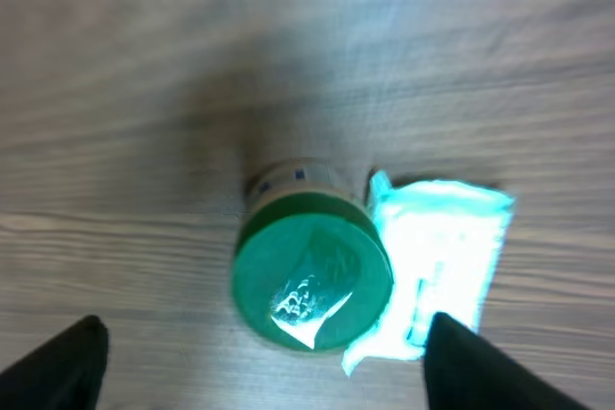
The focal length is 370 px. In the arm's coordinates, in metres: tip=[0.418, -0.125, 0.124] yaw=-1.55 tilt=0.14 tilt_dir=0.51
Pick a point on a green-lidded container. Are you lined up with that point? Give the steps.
Green-lidded container: pixel (312, 272)
Going straight down, the gripper lands at: (260, 253)
Gap right in the image ≈ 0.020 m
Gap up in the image ≈ -0.006 m
Image right, in the arm's axes = (cos(yaw), sin(yaw)) = (cos(-1.55), sin(-1.55)) = (0.021, -1.000)
Image up, in the arm's axes = (-sin(yaw), cos(yaw)) = (1.000, 0.021)
Move = gap right × image right + gap up × image up = 0.020 × (0.021, -1.000) + (-0.006) × (1.000, 0.021) = (-0.006, -0.020) m
New position = tip + move = (0.418, -0.125) + (-0.006, -0.020) = (0.412, -0.145) m
Distance to move = √((-0.006)² + (-0.020)²) = 0.021 m
Lined up (within 0.02 m)? 0.021 ≥ 0.02, so no
